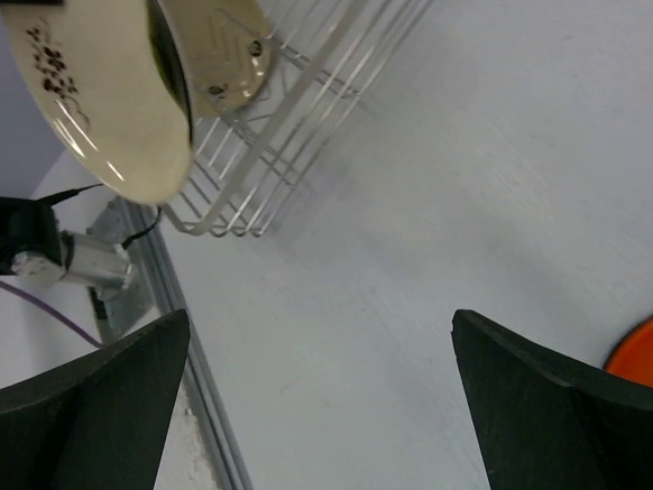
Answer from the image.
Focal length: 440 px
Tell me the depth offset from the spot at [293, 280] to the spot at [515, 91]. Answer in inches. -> roughly -3.2 in
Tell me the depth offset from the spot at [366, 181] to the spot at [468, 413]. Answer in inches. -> roughly -3.6 in
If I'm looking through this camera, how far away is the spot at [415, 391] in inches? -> roughly 13.7 in
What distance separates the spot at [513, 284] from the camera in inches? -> roughly 12.8 in
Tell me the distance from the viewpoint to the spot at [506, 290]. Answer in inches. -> roughly 12.9 in
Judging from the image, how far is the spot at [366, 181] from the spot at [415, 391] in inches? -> roughly 7.6 in
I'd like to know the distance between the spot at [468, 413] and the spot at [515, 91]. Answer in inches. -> roughly 10.0 in
